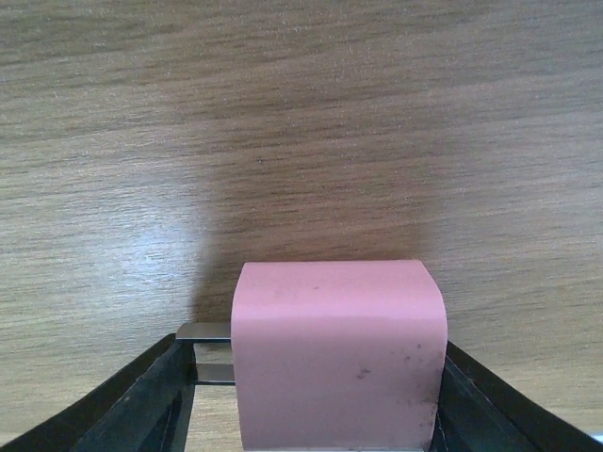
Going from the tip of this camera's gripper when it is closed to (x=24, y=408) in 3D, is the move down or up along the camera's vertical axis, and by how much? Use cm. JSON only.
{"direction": "down", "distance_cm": 2.3}

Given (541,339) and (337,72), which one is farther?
(541,339)

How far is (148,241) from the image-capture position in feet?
0.30

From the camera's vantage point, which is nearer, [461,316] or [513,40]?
[513,40]

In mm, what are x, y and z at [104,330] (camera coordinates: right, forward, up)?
(-55, 102, -29)

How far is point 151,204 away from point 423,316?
6.7 centimetres

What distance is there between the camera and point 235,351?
7.3 cm

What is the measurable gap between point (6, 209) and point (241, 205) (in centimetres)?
5.8

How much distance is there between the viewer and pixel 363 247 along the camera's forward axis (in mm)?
93

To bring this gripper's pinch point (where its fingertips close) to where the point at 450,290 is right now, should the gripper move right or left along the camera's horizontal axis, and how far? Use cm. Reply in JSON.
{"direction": "right", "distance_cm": 3.9}

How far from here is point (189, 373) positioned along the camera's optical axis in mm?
88

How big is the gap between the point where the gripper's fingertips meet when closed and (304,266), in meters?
0.03

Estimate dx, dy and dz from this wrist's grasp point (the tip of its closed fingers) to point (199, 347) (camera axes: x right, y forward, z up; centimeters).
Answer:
(-2.9, 0.5, 0.0)

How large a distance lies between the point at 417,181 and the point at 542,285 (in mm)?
46

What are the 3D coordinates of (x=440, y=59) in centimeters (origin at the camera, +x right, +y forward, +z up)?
(2.9, 7.8, 3.6)

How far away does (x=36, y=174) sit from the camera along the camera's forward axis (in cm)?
8.7

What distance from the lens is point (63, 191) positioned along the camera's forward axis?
0.09m

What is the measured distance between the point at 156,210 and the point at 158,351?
0.03m

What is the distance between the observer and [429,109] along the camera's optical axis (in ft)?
0.27

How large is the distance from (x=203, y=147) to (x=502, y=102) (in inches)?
2.67

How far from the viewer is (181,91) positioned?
0.08 meters

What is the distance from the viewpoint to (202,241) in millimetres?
93

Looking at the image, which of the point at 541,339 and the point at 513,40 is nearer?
the point at 513,40

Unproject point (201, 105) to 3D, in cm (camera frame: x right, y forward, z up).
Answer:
(-2.3, 8.2, 2.7)
